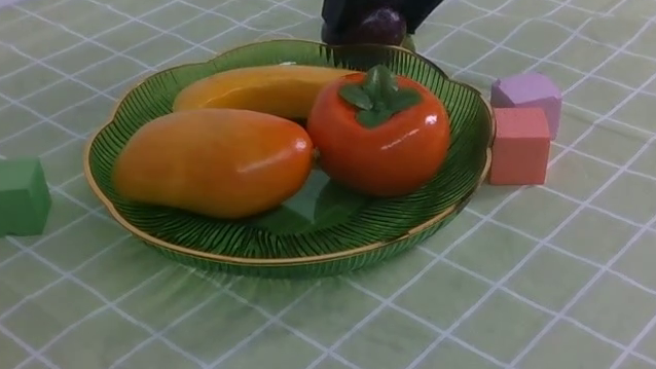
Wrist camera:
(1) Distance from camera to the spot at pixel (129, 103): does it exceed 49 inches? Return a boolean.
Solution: false
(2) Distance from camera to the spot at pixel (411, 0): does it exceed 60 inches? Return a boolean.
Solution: false
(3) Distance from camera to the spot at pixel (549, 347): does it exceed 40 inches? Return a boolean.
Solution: false
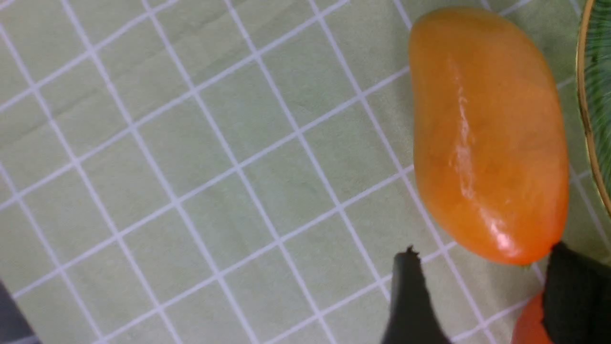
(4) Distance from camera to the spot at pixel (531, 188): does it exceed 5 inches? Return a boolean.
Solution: true
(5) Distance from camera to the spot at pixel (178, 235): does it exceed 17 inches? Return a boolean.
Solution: false
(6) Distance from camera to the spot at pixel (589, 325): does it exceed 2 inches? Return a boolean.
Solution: true
